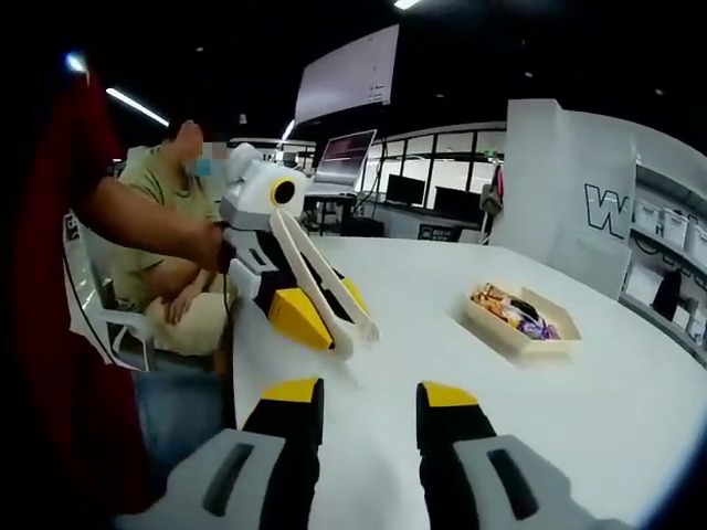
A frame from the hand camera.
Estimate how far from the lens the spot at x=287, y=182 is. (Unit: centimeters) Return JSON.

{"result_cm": 18.3}

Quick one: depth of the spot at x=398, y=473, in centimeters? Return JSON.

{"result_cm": 10.6}

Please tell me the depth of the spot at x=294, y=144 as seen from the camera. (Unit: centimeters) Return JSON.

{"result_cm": 515.8}

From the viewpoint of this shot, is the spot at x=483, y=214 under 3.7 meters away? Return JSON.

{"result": true}

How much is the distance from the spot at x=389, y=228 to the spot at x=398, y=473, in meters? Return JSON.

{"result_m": 2.522}

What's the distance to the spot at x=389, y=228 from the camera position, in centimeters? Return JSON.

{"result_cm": 253.0}

